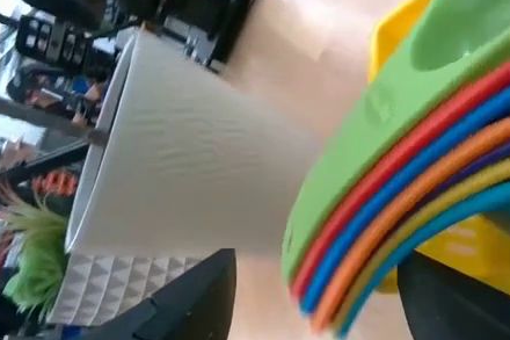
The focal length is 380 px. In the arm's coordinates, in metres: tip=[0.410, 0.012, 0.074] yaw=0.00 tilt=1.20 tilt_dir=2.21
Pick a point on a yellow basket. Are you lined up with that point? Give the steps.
Yellow basket: pixel (473, 247)
Going straight down, the gripper lands at: (491, 297)
Offset right in the image: about 0.004 m
Offset up in the image: about 0.018 m
Image right, in the arm's axes = (cos(yaw), sin(yaw)) = (cos(0.00), sin(0.00)) = (1.000, 0.000)
Image up, in the arm's axes = (-sin(yaw), cos(yaw)) = (0.000, 1.000)
Move = offset right * image right + offset up * image up = 0.004 * (1.000, 0.000) + 0.018 * (0.000, 1.000) = (0.004, 0.018) m
New position = tip + move = (0.410, 0.012) + (0.004, 0.018) = (0.414, 0.030) m
Distance to move = sqrt(0.004^2 + 0.018^2) = 0.018 m
Lined up (within 0.02 m)? 0.018 < 0.02, so yes
